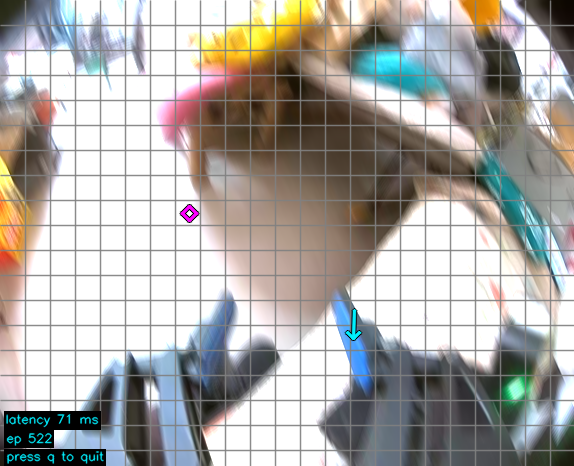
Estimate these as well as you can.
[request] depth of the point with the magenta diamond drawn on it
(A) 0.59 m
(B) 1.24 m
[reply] A
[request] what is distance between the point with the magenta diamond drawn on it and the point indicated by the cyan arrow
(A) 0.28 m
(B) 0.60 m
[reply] B
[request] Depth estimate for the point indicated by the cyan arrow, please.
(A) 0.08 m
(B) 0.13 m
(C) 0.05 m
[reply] A
